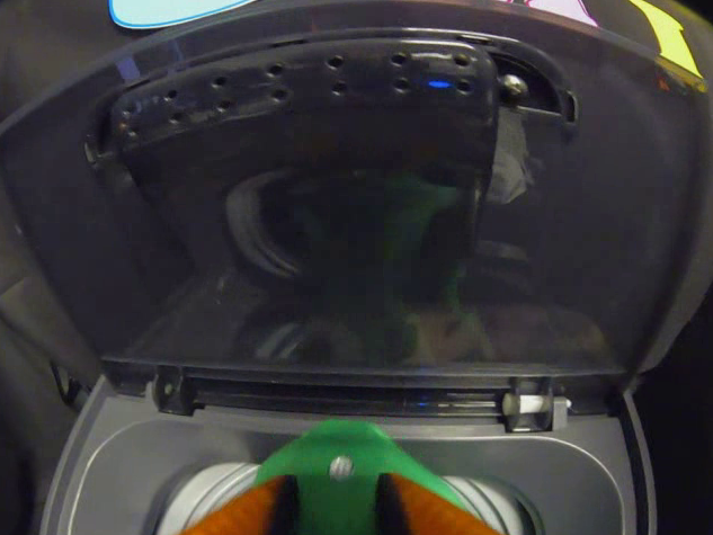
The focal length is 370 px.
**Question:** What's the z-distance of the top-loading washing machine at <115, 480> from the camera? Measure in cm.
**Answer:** 17.2 cm

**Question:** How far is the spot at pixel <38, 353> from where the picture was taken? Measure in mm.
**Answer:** 599 mm

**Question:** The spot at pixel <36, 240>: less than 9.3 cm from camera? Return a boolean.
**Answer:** false

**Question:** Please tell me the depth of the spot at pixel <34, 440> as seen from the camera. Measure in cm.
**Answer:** 57.6 cm

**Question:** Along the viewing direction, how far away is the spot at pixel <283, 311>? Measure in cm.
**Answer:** 17.3 cm

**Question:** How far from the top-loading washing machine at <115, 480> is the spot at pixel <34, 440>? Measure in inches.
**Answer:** 33.4 in

